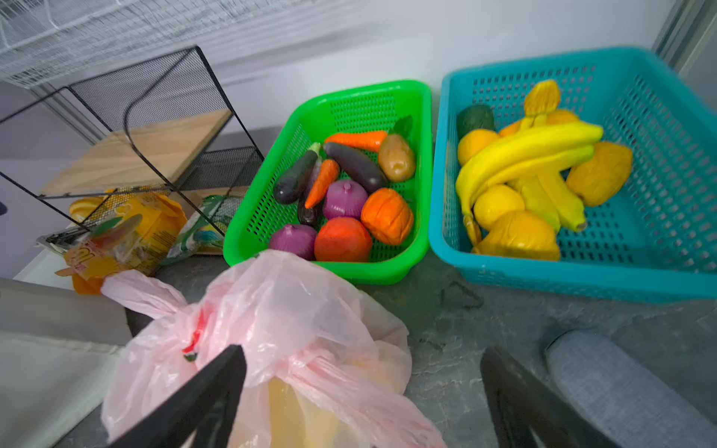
Moving straight along its axis, the tool tip reaches the level of the blue basket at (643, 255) after 0.165 m.
The pink plastic bag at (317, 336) sits 0.079 m from the gripper's fingertips.
